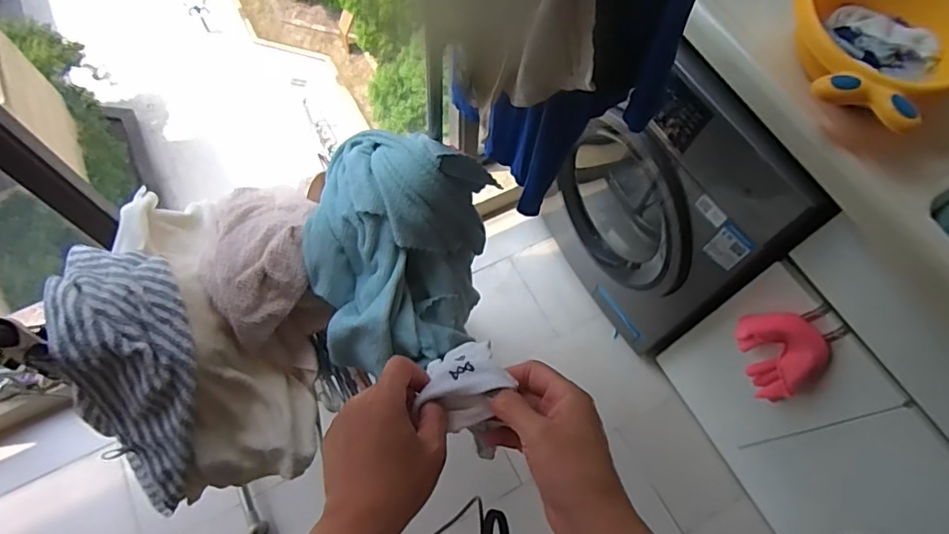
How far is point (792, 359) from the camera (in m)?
1.033
